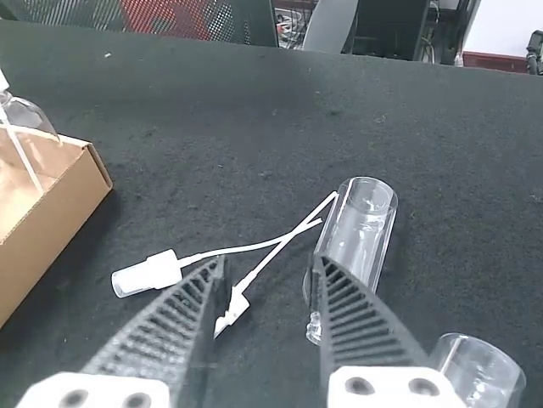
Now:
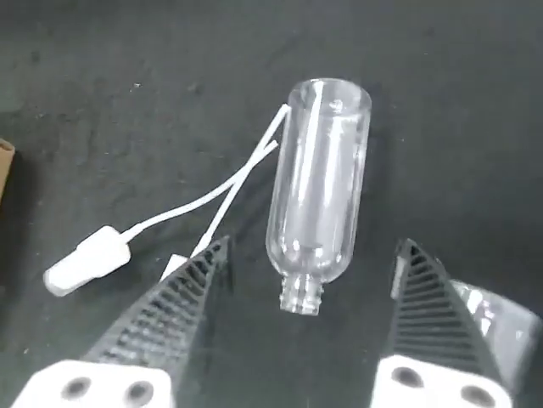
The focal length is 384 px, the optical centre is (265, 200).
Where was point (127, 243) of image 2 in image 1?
[181, 268]
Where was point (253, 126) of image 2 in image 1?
[302, 208]
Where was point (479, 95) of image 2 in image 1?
[480, 222]
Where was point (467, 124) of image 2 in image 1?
[469, 240]
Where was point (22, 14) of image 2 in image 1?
[146, 105]
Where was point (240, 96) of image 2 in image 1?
[296, 187]
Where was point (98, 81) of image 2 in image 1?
[191, 157]
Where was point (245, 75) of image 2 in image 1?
[303, 174]
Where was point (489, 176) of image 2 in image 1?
[485, 280]
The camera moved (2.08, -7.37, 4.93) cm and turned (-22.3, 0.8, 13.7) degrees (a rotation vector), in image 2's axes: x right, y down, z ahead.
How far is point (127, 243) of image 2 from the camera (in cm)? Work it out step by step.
Match in image 1: (181, 268)
Lens distortion: small
Corrected for the turn = (181, 268) rotated by (22.3, -0.8, -13.7) degrees = (176, 137)
Parallax in y = 137 - 243 = -106 px
Pixels from centre = 137 - 200 = -63 px
Depth = (focal length * move down - pixels from centre * move ahead) / parallax = (384 * (-7.37) - (-63) * 4.93) / (-106) = (-2830.08 - (-310.59)) / (-106) = -2519.49 / (-106) = 23.8 cm
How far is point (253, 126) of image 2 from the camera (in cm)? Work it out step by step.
Match in image 1: (302, 208)
Lens distortion: small
Corrected for the turn = (302, 208) rotated by (22.3, -0.8, -13.7) degrees = (281, 44)
Parallax in y = 44 - 126 = -82 px
Pixels from centre = 44 - 200 = -156 px
Depth = (focal length * move down - pixels from centre * move ahead) / parallax = (384 * (-7.37) - (-156) * 4.93) / (-82) = (-2830.08 - (-769.08)) / (-82) = -2061 / (-82) = 25.1 cm
